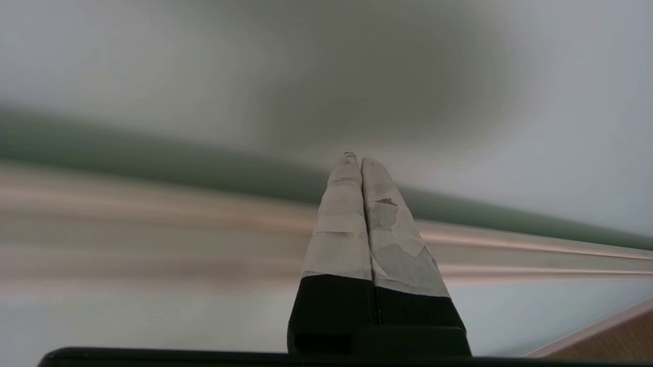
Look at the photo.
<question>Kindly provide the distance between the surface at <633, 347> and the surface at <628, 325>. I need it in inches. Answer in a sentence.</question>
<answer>It's about 1.4 inches.</answer>
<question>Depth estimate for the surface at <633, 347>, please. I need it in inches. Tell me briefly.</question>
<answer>About 23.6 inches.</answer>
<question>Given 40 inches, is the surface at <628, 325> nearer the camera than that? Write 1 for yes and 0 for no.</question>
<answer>1</answer>
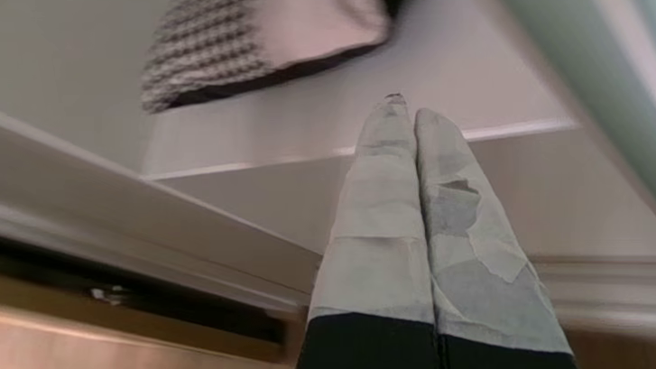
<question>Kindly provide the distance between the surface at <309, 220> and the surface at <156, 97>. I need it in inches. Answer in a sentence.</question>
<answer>It's about 18.4 inches.</answer>
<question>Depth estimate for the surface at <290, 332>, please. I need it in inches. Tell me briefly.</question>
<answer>About 49.8 inches.</answer>
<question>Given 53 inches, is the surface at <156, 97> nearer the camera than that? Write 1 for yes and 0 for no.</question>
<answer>1</answer>
